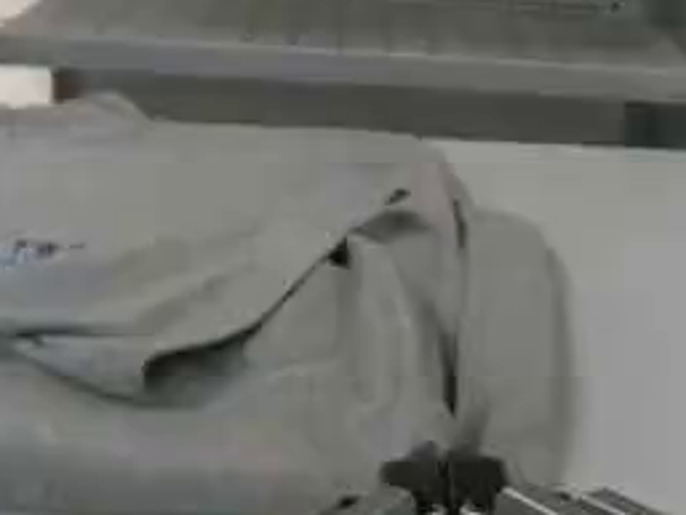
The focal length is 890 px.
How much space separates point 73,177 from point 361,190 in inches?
5.76

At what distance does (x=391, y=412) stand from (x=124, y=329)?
0.331 ft

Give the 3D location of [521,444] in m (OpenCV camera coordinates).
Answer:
(0.053, 0.055, 0.257)

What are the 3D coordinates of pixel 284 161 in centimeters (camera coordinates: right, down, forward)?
(-3.0, -5.1, 48.1)

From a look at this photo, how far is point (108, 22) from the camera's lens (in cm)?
113.0

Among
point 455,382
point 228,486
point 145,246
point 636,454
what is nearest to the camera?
point 228,486

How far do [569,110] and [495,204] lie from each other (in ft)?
3.32

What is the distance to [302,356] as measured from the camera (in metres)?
0.30

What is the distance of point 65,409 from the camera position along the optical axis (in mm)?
271

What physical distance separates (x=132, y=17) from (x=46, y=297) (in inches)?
35.29

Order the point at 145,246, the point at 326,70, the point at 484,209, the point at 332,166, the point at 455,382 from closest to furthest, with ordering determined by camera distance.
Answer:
the point at 455,382 < the point at 145,246 < the point at 484,209 < the point at 332,166 < the point at 326,70

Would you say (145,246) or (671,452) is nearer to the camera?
(671,452)

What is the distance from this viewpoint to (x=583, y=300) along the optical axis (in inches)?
13.84

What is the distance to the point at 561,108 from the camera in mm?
1392

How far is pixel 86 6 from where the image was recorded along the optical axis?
1204mm

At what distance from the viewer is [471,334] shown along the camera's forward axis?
0.31m

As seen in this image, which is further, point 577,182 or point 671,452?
point 577,182

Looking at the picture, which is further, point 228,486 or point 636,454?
point 636,454

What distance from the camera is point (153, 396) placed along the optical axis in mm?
278

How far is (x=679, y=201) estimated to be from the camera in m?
0.46

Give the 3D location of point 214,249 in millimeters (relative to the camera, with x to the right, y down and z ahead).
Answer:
(-51, -3, 368)

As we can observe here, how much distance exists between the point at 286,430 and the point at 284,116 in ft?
3.98

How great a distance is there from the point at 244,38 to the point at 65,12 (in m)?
0.25
